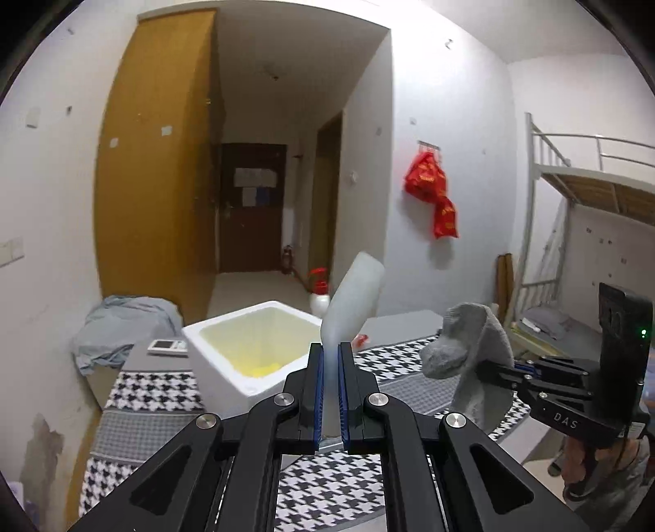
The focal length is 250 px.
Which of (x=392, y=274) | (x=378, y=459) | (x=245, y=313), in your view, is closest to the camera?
(x=378, y=459)

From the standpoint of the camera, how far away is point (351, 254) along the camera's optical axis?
206.0cm

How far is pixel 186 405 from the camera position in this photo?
35.6 cm

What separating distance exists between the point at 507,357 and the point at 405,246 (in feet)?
5.06

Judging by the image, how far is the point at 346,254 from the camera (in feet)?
7.08

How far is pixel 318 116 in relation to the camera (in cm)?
266.5

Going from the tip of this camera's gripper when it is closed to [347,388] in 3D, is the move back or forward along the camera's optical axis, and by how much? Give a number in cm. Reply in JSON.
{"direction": "back", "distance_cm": 4.6}

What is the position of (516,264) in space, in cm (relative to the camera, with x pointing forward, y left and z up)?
(206.4, -192.9, 20.9)

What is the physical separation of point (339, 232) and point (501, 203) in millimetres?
1606

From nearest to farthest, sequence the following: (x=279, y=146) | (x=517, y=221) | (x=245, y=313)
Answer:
(x=245, y=313) < (x=517, y=221) < (x=279, y=146)

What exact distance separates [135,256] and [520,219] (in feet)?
10.62

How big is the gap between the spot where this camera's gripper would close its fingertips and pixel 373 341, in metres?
0.53

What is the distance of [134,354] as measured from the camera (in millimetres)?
454

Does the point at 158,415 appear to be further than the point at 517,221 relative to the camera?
No

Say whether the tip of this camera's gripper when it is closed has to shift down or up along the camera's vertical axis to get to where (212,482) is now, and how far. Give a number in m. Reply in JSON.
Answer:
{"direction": "down", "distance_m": 0.021}

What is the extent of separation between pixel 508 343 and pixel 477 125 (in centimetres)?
226.8

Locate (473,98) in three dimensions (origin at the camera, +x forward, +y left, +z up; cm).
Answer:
(146.2, -125.0, 161.8)

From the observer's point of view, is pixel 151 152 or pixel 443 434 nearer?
pixel 443 434

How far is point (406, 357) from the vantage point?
0.56m

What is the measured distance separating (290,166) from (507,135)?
10.269 feet

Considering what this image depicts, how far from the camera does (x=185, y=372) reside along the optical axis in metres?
0.44

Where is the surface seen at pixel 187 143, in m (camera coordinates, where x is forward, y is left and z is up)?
(1.234, 0.904, 0.899)

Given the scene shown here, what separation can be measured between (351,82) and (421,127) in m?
0.96

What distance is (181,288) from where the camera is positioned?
1.37 meters

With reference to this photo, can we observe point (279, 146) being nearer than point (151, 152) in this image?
No

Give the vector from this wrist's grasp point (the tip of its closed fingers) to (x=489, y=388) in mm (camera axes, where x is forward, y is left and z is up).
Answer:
(44, -140, -55)

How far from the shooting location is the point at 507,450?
10.54 inches
